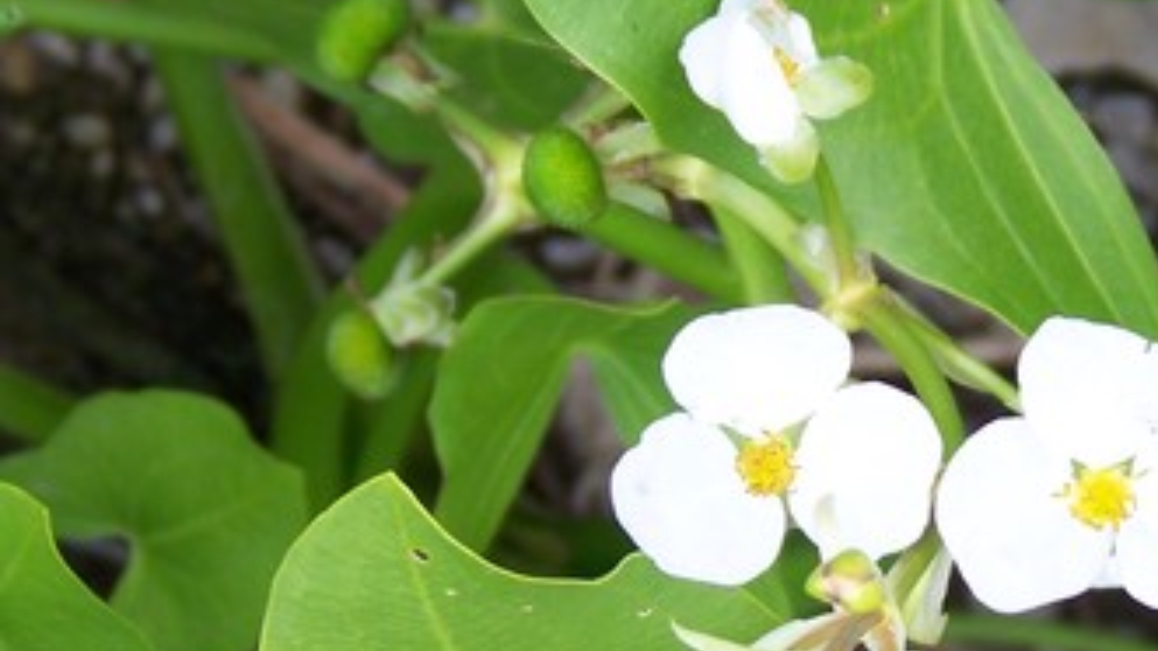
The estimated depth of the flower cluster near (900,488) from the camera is 41.5 cm.
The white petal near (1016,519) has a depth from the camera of 41.8 cm.
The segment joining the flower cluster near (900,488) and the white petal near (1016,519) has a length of 1.2 cm.
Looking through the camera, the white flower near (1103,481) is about 42.1 cm away.
